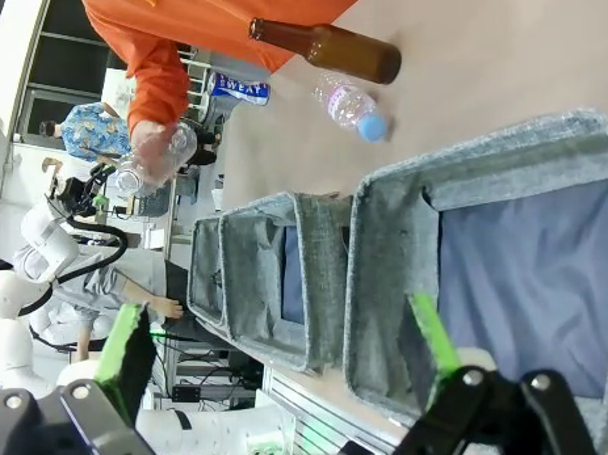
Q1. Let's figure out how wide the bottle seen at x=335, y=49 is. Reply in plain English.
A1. Approximately 5cm.

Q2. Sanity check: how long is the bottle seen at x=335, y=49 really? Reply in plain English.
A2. About 19cm, I think.

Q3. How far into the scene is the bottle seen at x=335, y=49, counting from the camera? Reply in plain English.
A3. 54cm.

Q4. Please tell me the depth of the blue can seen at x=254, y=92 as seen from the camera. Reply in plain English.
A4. Its depth is about 103cm.

